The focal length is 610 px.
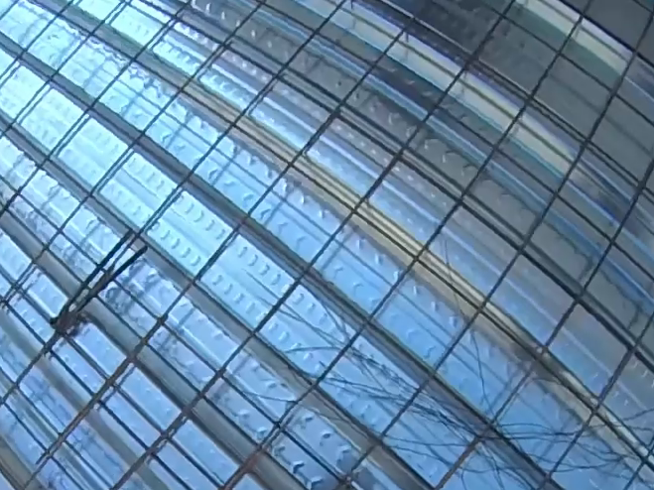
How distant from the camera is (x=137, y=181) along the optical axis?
3.859 feet

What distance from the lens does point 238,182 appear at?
1216 mm

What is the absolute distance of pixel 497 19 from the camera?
128.9 centimetres

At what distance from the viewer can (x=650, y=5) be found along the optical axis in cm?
126.6

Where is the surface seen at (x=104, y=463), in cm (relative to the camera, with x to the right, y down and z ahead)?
(-41.7, 42.5, 106.8)

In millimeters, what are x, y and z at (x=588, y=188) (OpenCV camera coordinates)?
(544, -118, 1167)

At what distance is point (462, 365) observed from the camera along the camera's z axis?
107.6 centimetres

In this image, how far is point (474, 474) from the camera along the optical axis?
1004mm

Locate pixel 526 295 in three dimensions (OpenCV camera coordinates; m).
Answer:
(0.378, 0.088, 1.097)

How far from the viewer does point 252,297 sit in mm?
1124

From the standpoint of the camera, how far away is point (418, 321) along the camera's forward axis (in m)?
1.13

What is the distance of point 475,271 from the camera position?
1123 millimetres
